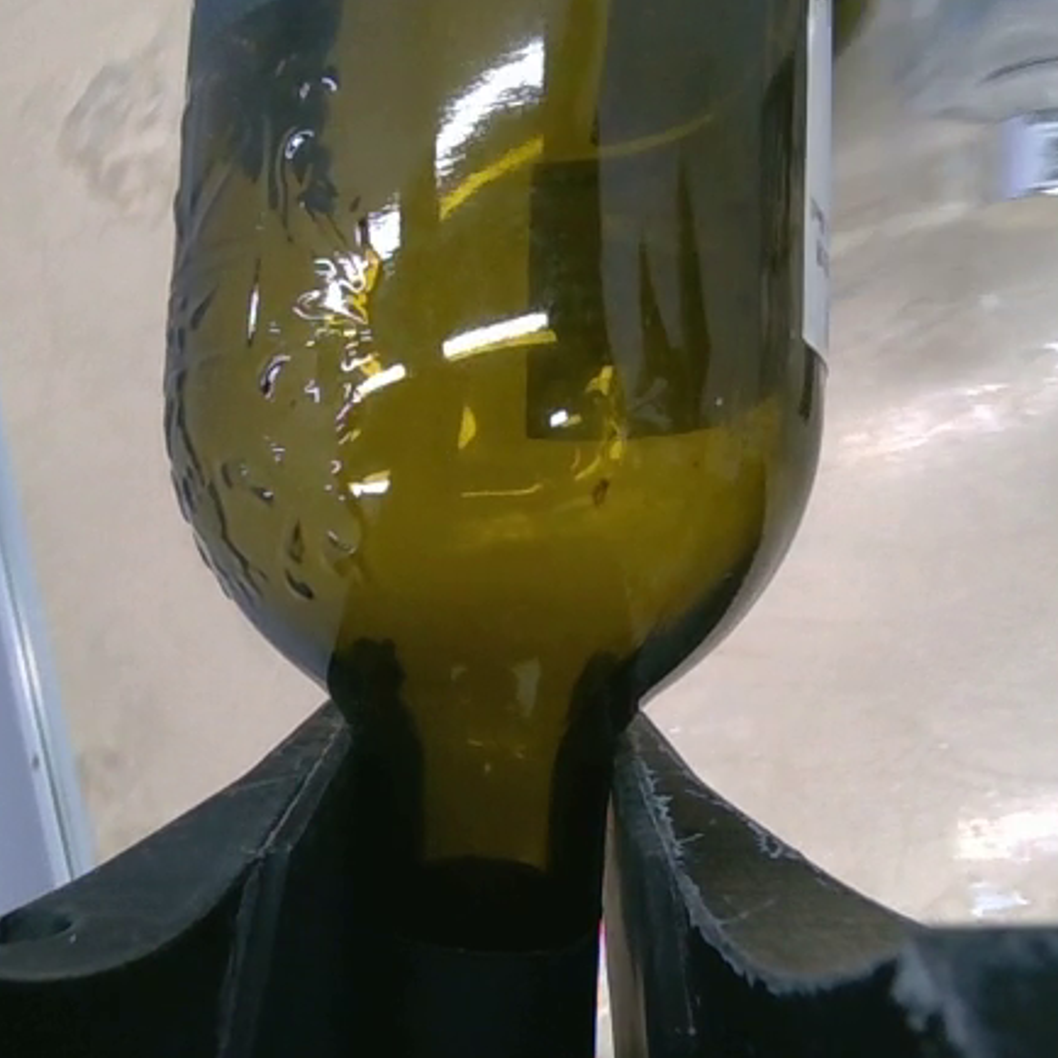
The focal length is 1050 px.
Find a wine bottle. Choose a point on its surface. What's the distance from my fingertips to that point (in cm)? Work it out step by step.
Where the fingertips would meet: pixel (488, 705), depth ~ 14.8 cm
Wine bottle: pixel (496, 379), depth ~ 10.5 cm
Forward = object depth - fingertip depth = 10.5 - 14.8 = -4.3 cm
Right of the fingertips ~ 0.3 cm
Down from the fingertips ~ -4.0 cm
Total distance = sqrt(forward**2 + right**2 + down**2) = sqrt((-4.3)**2 + 0.3**2 + (-4.0)**2) = 5.9 cm
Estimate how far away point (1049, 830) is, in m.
0.398
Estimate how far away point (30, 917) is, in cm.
7.3
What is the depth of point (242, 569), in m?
0.117
